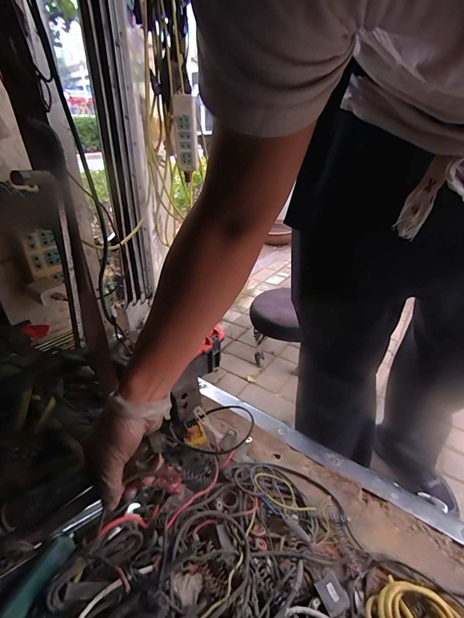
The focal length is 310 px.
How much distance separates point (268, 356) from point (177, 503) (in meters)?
0.809

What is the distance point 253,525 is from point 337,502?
0.137 metres

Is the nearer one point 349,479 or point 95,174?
point 349,479

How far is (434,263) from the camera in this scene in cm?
45.1

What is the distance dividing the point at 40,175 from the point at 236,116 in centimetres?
15.6

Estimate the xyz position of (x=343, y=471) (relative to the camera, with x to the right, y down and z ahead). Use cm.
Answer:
(18.6, 27.1, 51.9)

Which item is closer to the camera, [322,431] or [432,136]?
[432,136]

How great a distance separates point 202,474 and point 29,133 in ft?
1.604

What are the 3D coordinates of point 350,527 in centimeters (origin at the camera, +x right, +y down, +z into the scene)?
(16.8, 31.2, 44.4)

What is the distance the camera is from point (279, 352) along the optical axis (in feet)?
4.158

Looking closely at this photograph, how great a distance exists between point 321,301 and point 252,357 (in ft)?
2.454

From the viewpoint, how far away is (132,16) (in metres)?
0.712

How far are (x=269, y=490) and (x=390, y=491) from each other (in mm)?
190

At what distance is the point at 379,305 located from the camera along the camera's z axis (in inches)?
19.08

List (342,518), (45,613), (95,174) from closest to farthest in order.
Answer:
(45,613) < (342,518) < (95,174)

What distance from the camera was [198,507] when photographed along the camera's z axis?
425 millimetres

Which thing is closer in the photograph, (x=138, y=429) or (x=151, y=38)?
(x=138, y=429)

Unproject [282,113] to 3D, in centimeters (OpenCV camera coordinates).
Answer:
(3.3, -12.9, 20.6)

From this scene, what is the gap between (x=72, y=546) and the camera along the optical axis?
358 mm

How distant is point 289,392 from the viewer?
3.533 feet

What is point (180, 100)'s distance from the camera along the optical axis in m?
0.802

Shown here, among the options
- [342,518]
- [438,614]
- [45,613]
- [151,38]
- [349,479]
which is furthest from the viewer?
[151,38]

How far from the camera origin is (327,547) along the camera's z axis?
0.426m
